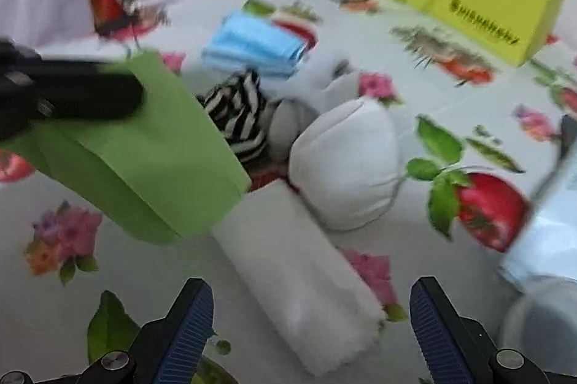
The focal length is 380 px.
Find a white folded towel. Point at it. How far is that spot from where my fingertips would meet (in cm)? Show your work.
Where the fingertips would meet: at (311, 290), depth ≈ 12.9 cm
White folded towel: at (304, 291), depth ≈ 16.5 cm
Ahead = object depth - fingertip depth = 16.5 - 12.9 = 3.6 cm
Right of the fingertips ≈ -0.3 cm
Down from the fingertips ≈ 1.1 cm
Straight-line distance = √(ahead² + right² + down²) = √(3.6² + (-0.3)² + 1.1²) = 3.8 cm
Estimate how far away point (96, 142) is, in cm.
12.5
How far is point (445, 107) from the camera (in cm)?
30.2
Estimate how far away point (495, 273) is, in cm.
20.6
